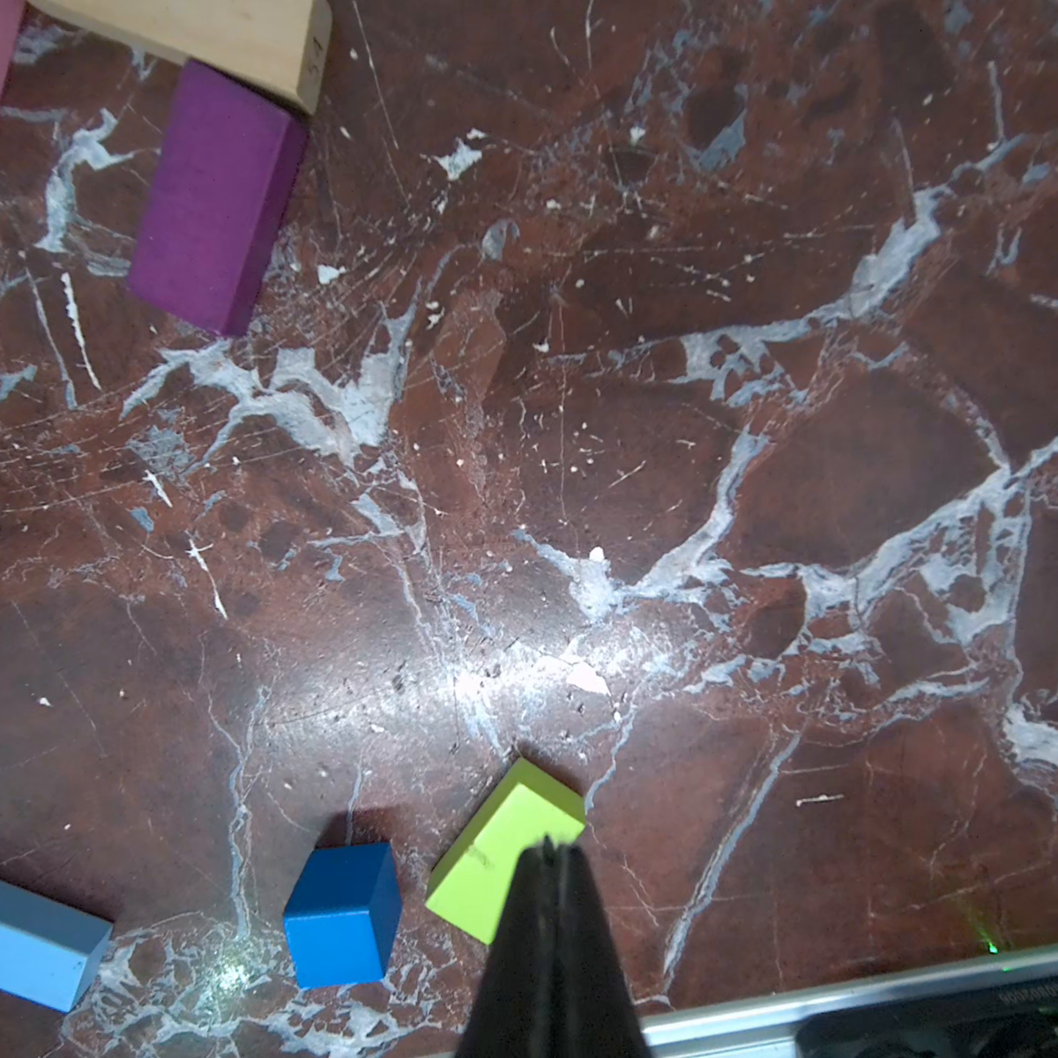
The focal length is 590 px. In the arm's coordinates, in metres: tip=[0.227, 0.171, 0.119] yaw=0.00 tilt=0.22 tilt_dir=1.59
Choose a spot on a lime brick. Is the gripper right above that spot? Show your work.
Lime brick: at (528, 809)
Spot straight below the gripper: (558, 599)
Error right in the image ~ -0.010 m
Error up in the image ~ -0.067 m
Image right, in the arm's axes = (cos(yaw), sin(yaw)) = (cos(0.00), sin(0.00)) = (1.000, 0.000)
Image up, in the arm's axes = (-sin(yaw), cos(yaw)) = (0.000, 1.000)
Move = error right * image right + error up * image up = -0.010 * (1.000, 0.000) + (-0.067) * (0.000, 1.000) = (-0.010, -0.067) m
Goal = tip + move = (0.227, 0.171) + (-0.010, -0.067) = (0.217, 0.104) m
Length of the move = sqrt((-0.010)**2 + (-0.067)**2) = 0.068 m
Lined up (within 0.02 m)? 0.068 >= 0.02, so no
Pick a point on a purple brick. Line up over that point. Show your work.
Purple brick: at (234, 145)
Spot straight below the gripper: (558, 599)
Error right in the image ~ -0.088 m
Error up in the image ~ 0.128 m
Image right, in the arm's axes = (cos(yaw), sin(yaw)) = (cos(0.00), sin(0.00)) = (1.000, 0.000)
Image up, in the arm's axes = (-sin(yaw), cos(yaw)) = (0.000, 1.000)
Move = error right * image right + error up * image up = -0.088 * (1.000, 0.000) + 0.128 * (0.000, 1.000) = (-0.088, 0.128) m
Goal = tip + move = (0.227, 0.171) + (-0.088, 0.128) = (0.139, 0.299) m
Length of the move = sqrt((-0.088)**2 + 0.128**2) = 0.155 m
Lined up to begin with (within 0.02 m)? 0.155 >= 0.02, so no
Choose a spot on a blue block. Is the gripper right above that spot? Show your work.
Blue block: at (17, 942)
Spot straight below the gripper: (558, 599)
Error right in the image ~ -0.199 m
Error up in the image ~ -0.119 m
Image right, in the arm's axes = (cos(yaw), sin(yaw)) = (cos(0.00), sin(0.00)) = (1.000, 0.000)
Image up, in the arm's axes = (-sin(yaw), cos(yaw)) = (0.000, 1.000)
Move = error right * image right + error up * image up = -0.199 * (1.000, 0.000) + (-0.119) * (0.000, 1.000) = (-0.199, -0.119) m
Goal = tip + move = (0.227, 0.171) + (-0.199, -0.119) = (0.028, 0.052) m
Length of the move = sqrt((-0.199)**2 + (-0.119)**2) = 0.232 m
Lined up (within 0.02 m)? 0.232 >= 0.02, so no
